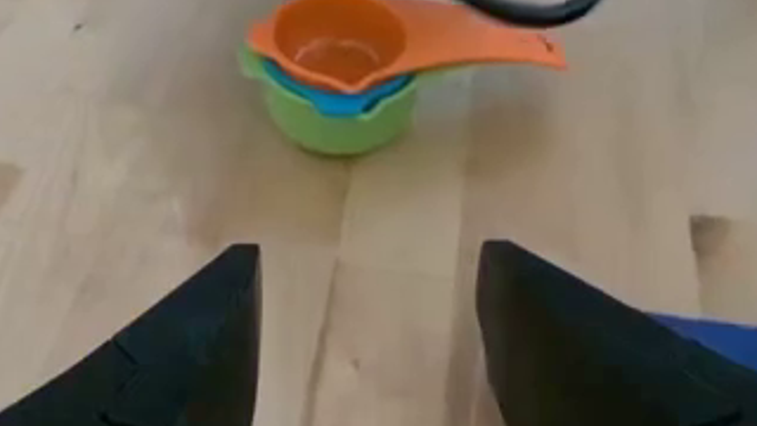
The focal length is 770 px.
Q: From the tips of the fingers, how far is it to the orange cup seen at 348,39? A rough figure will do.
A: About 22 centimetres straight-line.
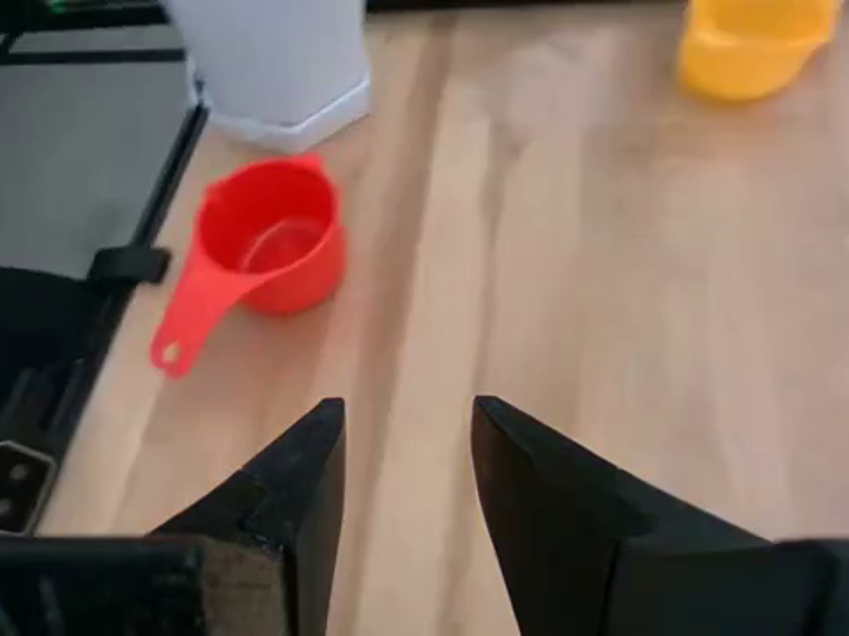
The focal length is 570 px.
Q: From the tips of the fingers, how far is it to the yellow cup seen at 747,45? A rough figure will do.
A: About 35 centimetres straight-line.
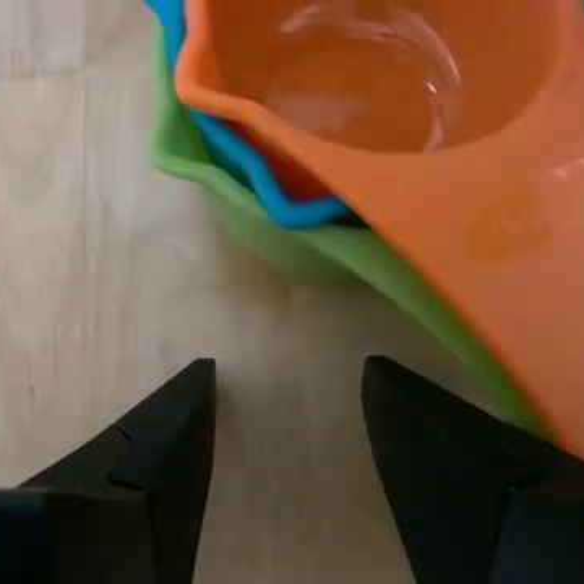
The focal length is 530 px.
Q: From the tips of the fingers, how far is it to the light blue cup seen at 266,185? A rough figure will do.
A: About 5 centimetres straight-line.
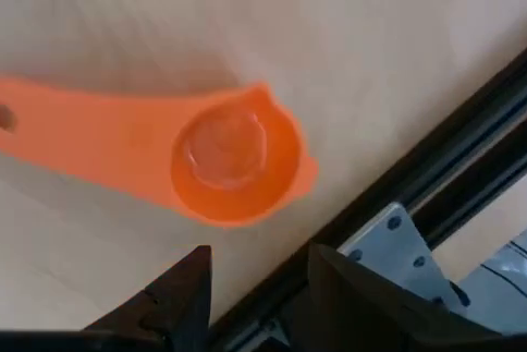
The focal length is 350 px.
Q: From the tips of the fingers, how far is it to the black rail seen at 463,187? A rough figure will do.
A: About 20 centimetres straight-line.
